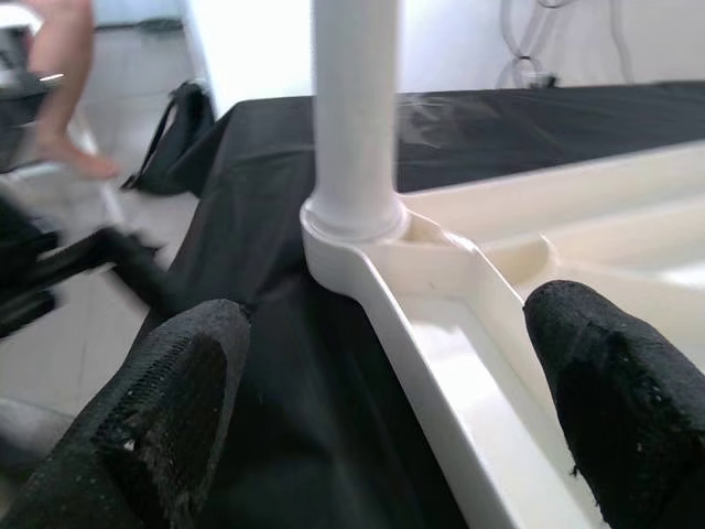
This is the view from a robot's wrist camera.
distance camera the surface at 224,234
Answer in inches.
12.4
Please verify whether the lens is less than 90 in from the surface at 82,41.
Yes.
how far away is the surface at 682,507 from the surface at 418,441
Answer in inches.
5.7
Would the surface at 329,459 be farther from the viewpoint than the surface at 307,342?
No.
